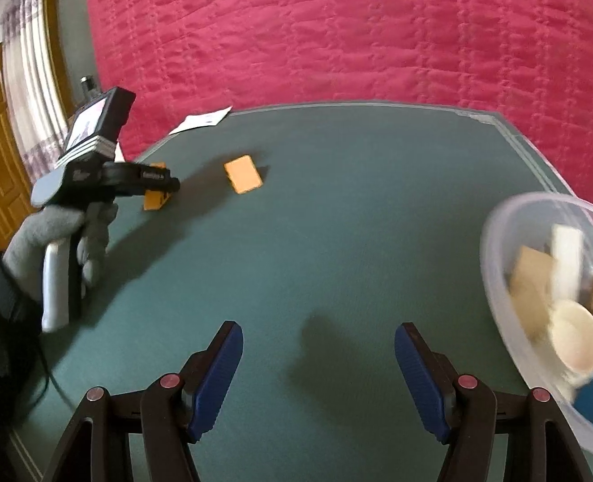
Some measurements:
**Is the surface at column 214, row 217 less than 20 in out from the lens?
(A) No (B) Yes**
B

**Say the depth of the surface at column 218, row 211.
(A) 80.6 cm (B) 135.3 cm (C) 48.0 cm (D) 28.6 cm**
D

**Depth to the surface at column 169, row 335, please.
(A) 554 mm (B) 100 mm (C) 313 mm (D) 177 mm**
D

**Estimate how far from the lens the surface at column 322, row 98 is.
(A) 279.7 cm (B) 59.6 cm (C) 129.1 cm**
B

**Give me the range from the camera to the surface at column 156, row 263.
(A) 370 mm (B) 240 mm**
B

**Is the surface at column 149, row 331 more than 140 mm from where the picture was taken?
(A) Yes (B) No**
A

